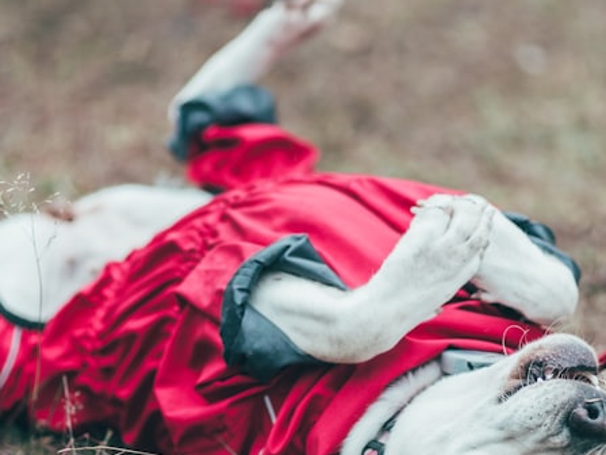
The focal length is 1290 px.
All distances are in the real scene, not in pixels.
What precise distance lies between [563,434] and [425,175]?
8.97 ft

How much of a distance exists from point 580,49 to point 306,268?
4.17 m

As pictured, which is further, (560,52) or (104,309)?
(560,52)

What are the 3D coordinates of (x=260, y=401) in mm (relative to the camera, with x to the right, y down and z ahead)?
(-87, 355, 2640)

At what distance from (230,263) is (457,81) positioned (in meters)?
3.46

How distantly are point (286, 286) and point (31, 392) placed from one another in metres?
0.82

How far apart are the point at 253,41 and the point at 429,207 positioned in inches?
47.0

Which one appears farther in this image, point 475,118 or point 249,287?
point 475,118

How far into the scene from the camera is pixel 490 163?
5.15 m

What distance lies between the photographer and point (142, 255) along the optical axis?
9.66ft

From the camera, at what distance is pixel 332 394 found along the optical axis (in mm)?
2543

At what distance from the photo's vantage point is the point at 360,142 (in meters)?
5.26

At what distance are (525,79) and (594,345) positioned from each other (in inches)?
102

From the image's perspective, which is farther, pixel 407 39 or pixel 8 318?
pixel 407 39

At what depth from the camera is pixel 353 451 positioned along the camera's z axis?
2506 millimetres

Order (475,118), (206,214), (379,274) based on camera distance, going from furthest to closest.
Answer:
(475,118), (206,214), (379,274)

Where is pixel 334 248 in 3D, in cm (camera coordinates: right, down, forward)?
(7, 4, 267)

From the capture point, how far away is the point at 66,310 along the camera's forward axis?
3021mm

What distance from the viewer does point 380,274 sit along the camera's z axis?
246cm

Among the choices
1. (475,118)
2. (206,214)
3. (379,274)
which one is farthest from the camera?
(475,118)

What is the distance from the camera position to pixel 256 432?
264 centimetres

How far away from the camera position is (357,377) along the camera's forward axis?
253 cm

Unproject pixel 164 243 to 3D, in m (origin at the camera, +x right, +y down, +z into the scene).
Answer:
(-0.31, 0.03, 2.89)
